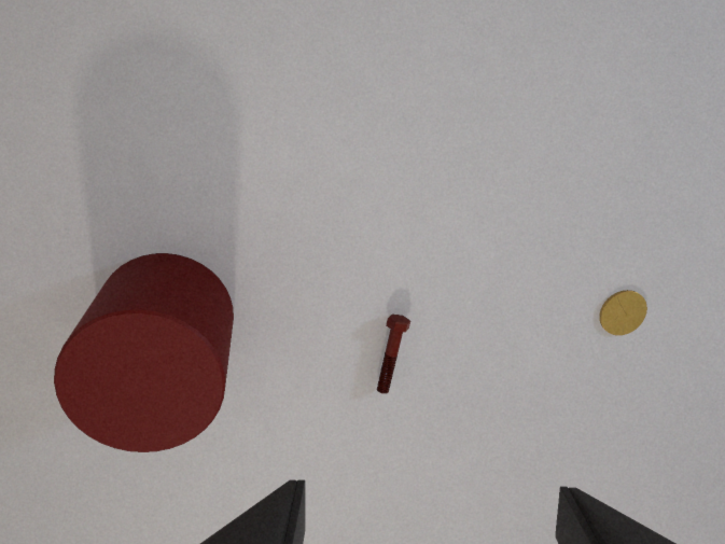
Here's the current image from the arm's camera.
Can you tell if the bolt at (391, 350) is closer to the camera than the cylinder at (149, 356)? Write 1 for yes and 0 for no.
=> 0
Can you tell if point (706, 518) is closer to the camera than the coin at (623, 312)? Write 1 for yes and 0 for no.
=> 0
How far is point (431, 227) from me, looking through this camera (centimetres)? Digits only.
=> 25.9
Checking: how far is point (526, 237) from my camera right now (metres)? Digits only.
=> 0.267
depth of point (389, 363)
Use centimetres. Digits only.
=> 27.2
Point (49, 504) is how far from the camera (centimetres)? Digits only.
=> 28.1
